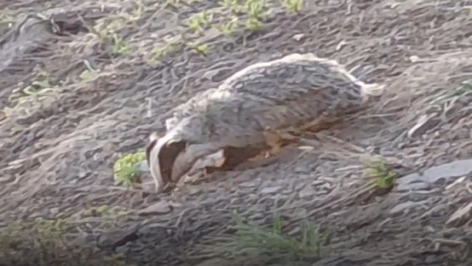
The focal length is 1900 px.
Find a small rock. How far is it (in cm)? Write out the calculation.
Position in the image: (405, 206)
Opposite edges: (390, 210), (427, 200)
Size in pixels = √((427 − 390)² + (210 − 200)²) = 38 px
Physical size ≈ 9.9 cm
Depth = focal length × physical size / size in pixels = 1900 × 9.9 / 38 = 495.0 cm
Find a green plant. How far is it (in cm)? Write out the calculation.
Position in the image: (272, 241)
Opposite edges: (216, 239), (328, 242)
Size in pixels = √((328 − 216)² + (242 − 239)²) = 112 px
Physical size ≈ 29.1 cm
Depth = focal length × physical size / size in pixels = 1900 × 29.1 / 112 = 493.7 cm
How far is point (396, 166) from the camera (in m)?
4.919
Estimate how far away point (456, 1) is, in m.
5.175
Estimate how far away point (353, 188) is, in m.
4.935
